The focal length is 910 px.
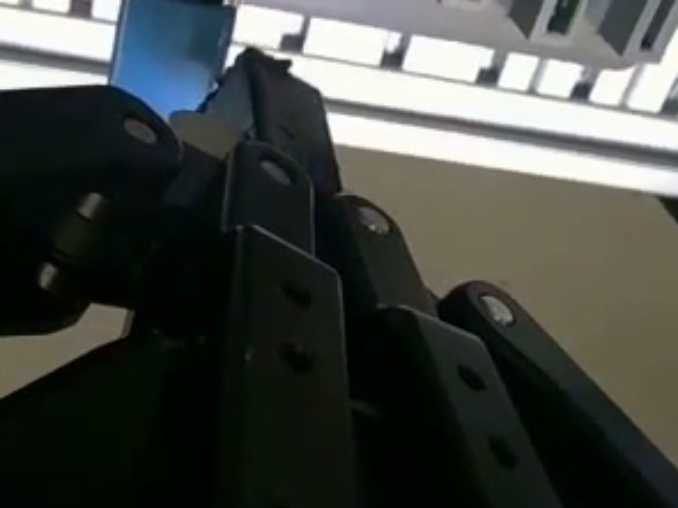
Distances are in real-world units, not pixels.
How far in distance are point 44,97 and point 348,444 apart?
5.6cm

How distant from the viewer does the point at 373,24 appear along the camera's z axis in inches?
13.10

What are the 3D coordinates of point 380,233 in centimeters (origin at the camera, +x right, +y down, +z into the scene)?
(0.5, -0.3, 12.4)

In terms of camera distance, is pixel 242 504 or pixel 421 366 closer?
pixel 242 504

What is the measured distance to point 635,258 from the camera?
56.68 inches

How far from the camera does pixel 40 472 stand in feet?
0.232

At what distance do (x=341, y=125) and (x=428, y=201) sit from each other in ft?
3.230

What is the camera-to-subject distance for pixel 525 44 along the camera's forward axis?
345 mm

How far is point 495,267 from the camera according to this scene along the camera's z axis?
4.711 feet

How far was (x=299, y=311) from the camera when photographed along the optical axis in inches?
3.67

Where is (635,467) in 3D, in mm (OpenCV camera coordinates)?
(31, 22, 104)

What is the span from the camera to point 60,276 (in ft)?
0.345

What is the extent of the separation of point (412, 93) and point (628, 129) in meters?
0.093

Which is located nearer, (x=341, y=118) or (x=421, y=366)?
(x=421, y=366)

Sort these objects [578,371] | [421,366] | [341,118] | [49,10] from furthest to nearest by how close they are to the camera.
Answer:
1. [341,118]
2. [49,10]
3. [578,371]
4. [421,366]

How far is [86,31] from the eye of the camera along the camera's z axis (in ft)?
1.072

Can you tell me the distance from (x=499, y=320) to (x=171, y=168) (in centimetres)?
4.6

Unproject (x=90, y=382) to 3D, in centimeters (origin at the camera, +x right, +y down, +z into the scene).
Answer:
(-2.2, 1.1, 8.1)

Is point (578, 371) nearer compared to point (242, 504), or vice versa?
point (242, 504)

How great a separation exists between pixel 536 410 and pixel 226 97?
0.238 ft

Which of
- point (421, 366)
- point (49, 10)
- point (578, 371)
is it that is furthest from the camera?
point (49, 10)

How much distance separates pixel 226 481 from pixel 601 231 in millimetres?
1393

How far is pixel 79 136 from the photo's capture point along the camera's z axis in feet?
0.336
